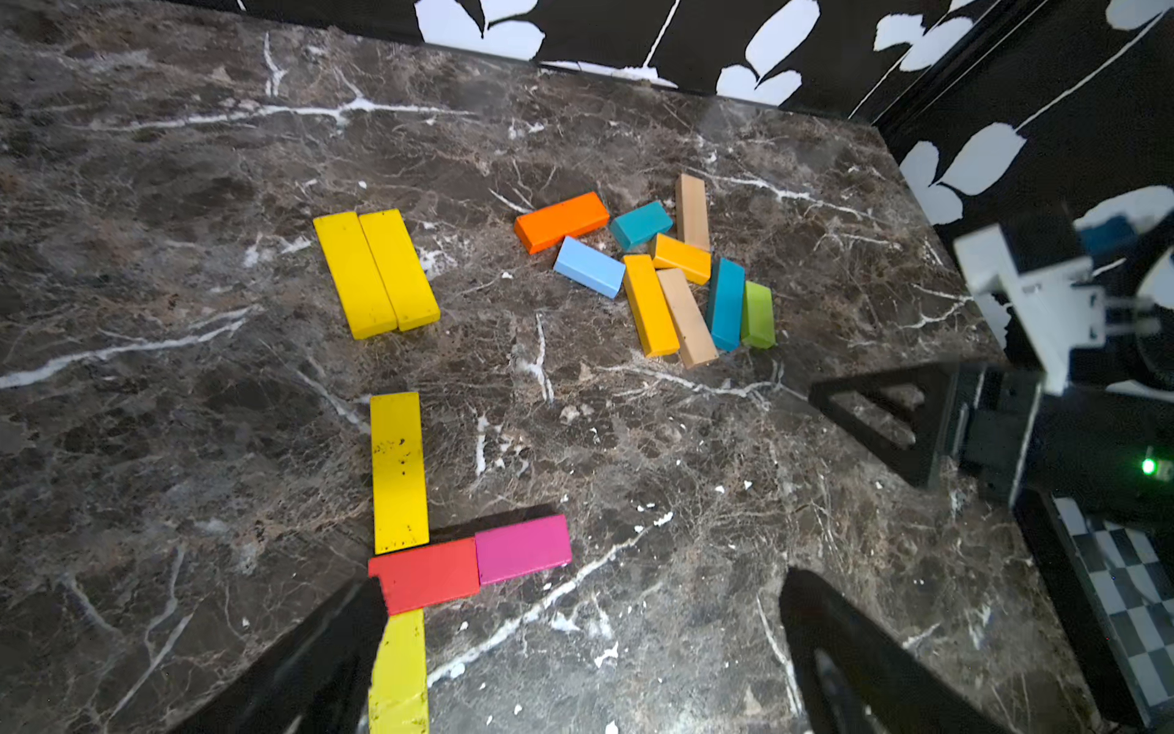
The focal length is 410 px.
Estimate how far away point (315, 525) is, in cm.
24.4
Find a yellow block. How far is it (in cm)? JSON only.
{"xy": [364, 299], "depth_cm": 28.9}
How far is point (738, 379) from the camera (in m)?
0.386
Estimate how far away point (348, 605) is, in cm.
8.2
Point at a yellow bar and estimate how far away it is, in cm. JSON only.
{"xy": [642, 286], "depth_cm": 37.3}
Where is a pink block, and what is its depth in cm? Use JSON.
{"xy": [520, 548], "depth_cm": 25.9}
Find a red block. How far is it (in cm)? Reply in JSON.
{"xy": [430, 574], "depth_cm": 24.0}
